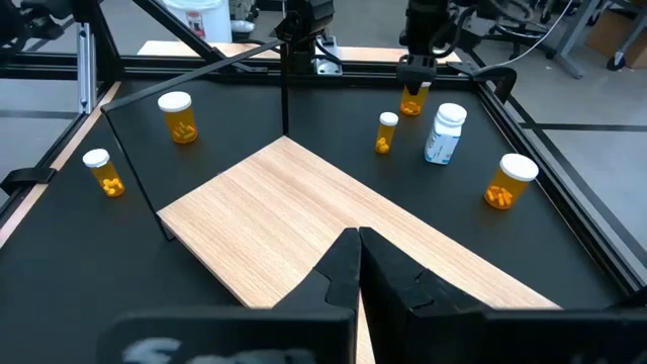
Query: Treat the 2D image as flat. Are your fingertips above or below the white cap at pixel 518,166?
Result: Below.
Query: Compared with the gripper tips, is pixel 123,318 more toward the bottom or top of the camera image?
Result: Bottom.
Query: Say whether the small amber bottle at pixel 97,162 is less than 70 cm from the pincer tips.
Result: Yes.
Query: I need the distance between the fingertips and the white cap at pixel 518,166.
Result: 38.8 cm.
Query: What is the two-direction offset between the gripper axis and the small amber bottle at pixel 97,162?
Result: Left: 28.5 cm; down: 5.7 cm.
